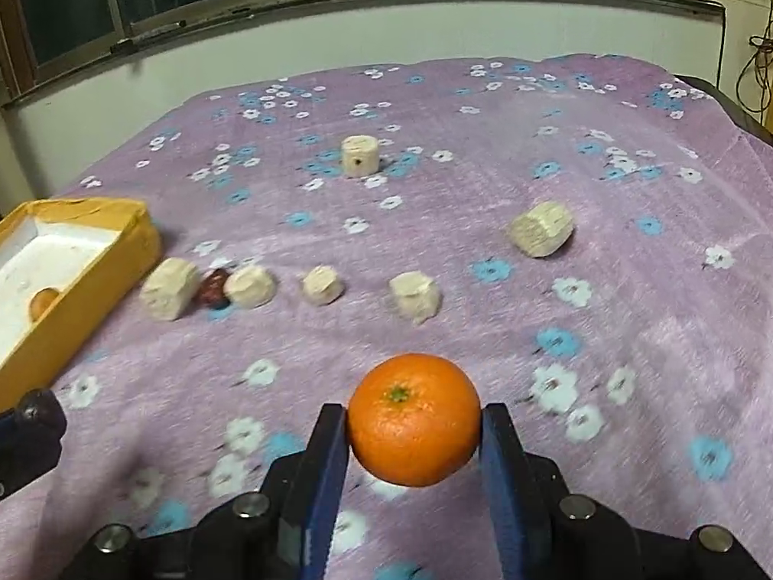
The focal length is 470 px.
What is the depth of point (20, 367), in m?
0.206
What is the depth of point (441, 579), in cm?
14.4
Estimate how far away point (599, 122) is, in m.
0.419
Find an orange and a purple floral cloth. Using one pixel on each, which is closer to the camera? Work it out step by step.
Orange: pixel (414, 415), depth ~ 10.2 cm
Purple floral cloth: pixel (732, 350), depth ~ 19.1 cm
Compare the depths: 10.2 < 19.1
Answer: orange
